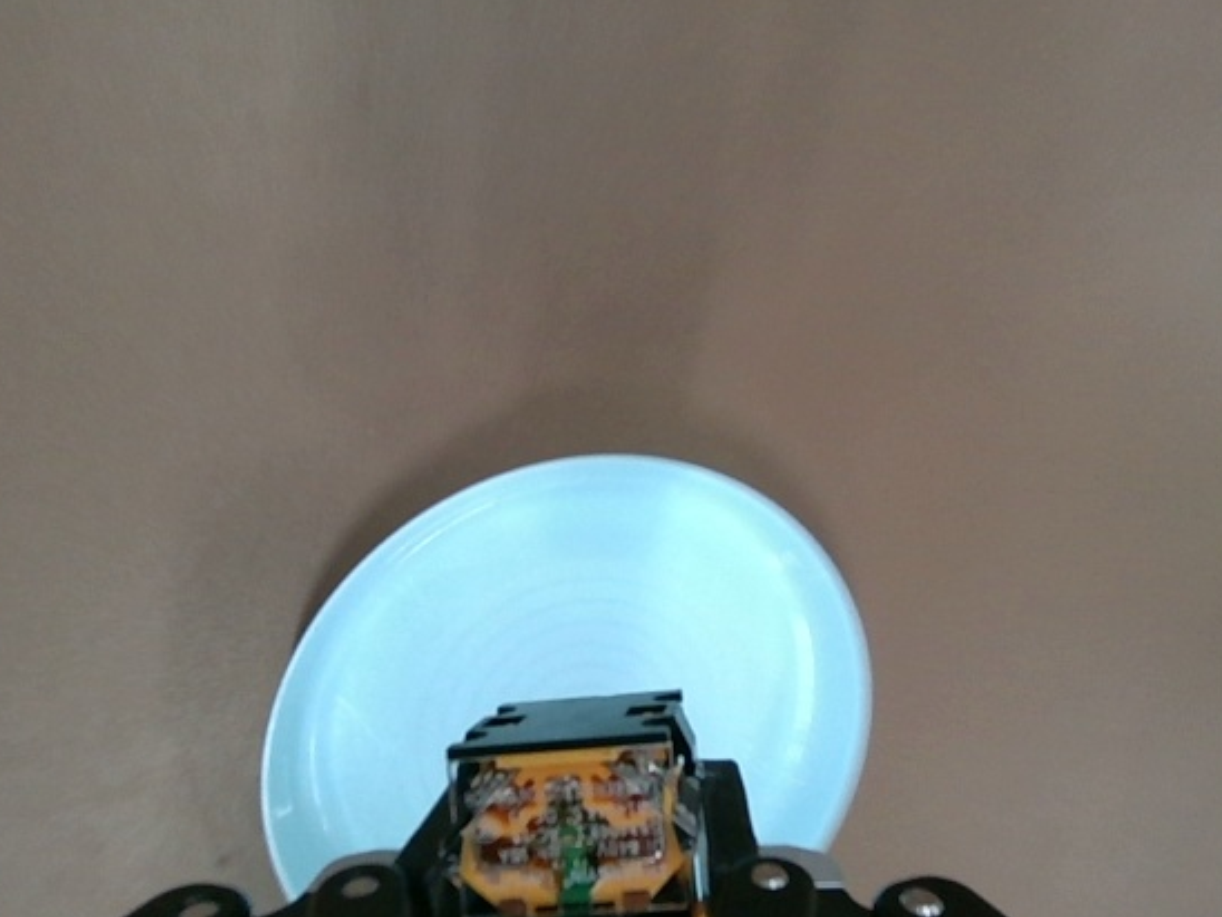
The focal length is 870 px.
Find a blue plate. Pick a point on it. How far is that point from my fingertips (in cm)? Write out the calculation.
Where the fingertips would meet: at (597, 809), depth ≈ 16.4 cm
Blue plate: at (596, 574), depth ≈ 26.4 cm
Forward = object depth - fingertip depth = 26.4 - 16.4 = 10.0 cm
Right of the fingertips ≈ -0.6 cm
Down from the fingertips ≈ -3.4 cm
Distance = sqrt(forward^2 + right^2 + down^2) = sqrt(10.0^2 + (-0.6)^2 + (-3.4)^2) = 10.6 cm
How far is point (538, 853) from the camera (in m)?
0.119
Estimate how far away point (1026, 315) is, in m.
0.297
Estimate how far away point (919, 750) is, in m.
0.327
